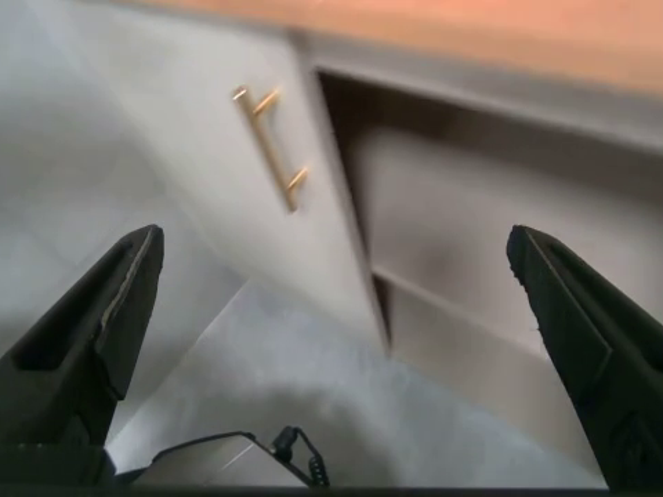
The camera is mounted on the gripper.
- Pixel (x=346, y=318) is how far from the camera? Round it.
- Somewhere near 30 inches.
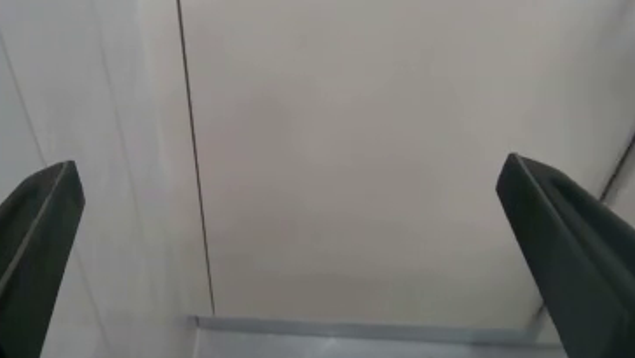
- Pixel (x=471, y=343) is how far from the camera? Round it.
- Somewhere near 34 inches.
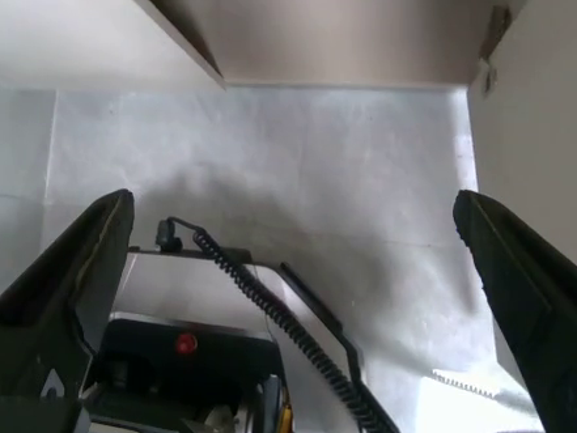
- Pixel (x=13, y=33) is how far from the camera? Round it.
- Somewhere near 21 inches.
